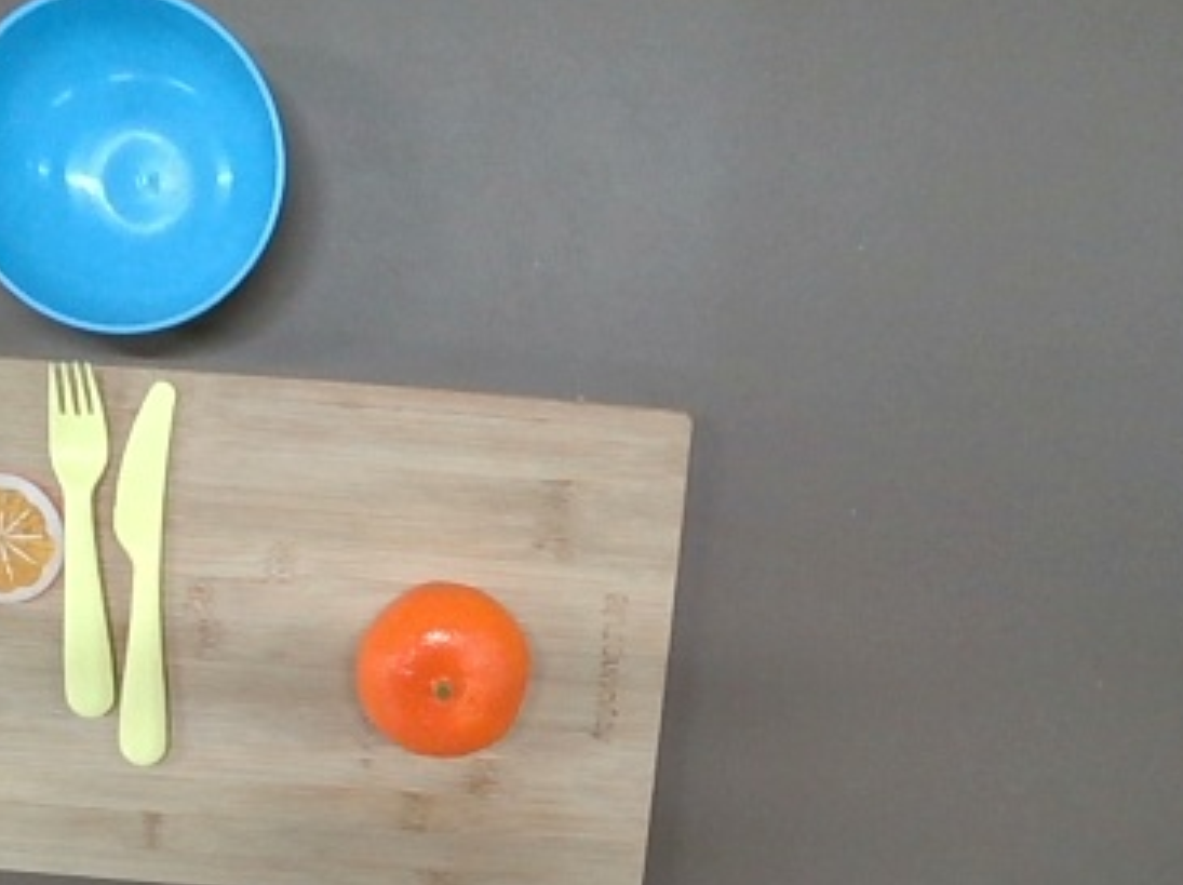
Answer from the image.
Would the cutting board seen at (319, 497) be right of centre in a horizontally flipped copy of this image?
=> Yes.
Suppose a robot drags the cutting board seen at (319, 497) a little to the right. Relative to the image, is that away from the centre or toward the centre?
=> Toward the centre.
